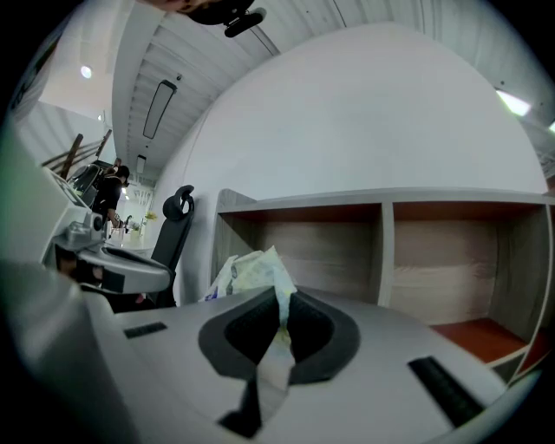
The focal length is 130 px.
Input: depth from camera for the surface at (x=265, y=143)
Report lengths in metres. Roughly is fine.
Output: 0.44
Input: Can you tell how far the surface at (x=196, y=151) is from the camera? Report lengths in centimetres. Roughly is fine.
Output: 94
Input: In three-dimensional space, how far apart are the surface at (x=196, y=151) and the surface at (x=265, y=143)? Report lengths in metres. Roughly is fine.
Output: 0.89
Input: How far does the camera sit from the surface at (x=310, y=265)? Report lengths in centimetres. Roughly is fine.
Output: 28
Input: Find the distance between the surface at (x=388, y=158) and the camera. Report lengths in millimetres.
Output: 220
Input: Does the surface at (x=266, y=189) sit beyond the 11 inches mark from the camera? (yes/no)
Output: Yes
